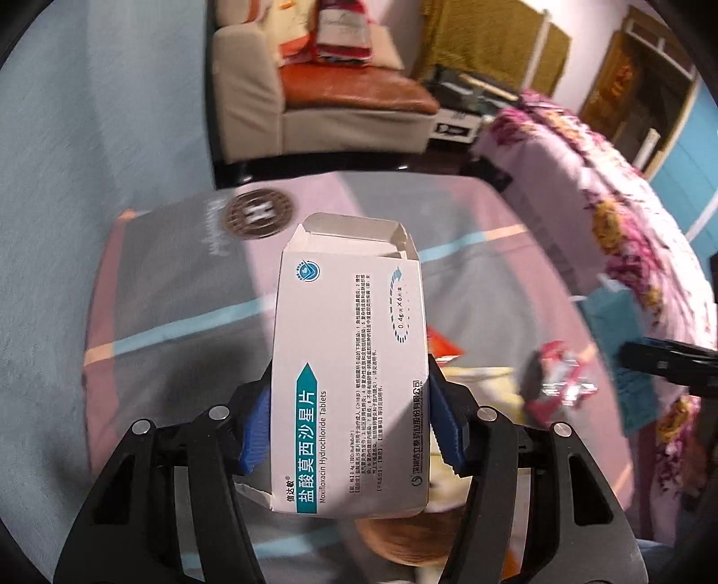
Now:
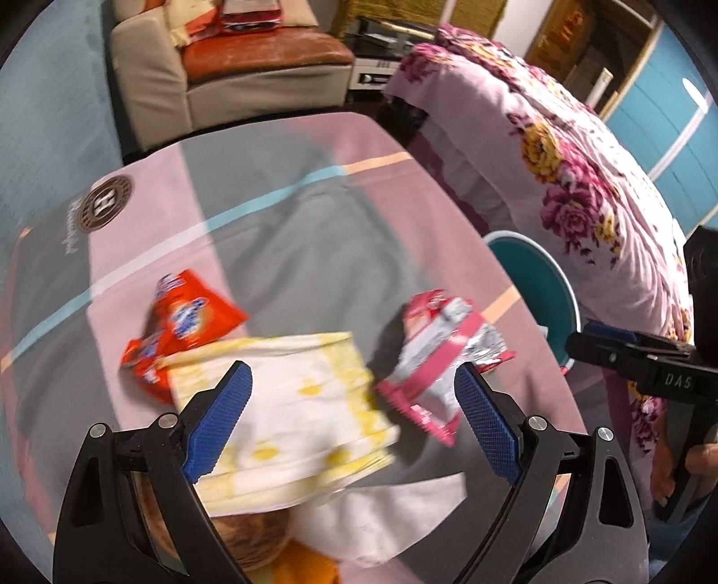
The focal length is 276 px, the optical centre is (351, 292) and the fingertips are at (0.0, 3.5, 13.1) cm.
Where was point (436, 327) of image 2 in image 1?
[561, 367]
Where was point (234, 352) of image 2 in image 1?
[452, 377]
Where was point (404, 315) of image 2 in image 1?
[538, 357]
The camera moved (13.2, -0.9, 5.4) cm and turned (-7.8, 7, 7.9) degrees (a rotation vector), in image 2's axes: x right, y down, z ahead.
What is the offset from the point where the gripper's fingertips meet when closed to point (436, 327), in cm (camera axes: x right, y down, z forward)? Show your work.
Match in image 1: (561, 367)
Lens distortion: too large to triangulate
Estimated depth: about 18.7 cm
Right of the camera: about 6.1 cm
Down from the camera: about 2.4 cm
From the fingertips = (right, down, depth) - fingertips = (6.1, 2.4, 18.7) - (0.0, 3.5, 13.1) = (6.1, -1.1, 5.6) cm
Between the fingers? no
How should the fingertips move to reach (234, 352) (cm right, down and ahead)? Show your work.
Match in image 1: (452, 377)
Lens distortion: too large to triangulate
Estimated depth: about 15.8 cm
Right of the camera: about -7.2 cm
Down from the camera: about 3.7 cm
From the fingertips = (right, down, depth) - fingertips = (-7.2, 3.7, 15.8) - (0.0, 3.5, 13.1) = (-7.2, 0.2, 2.7) cm
Between the fingers? no
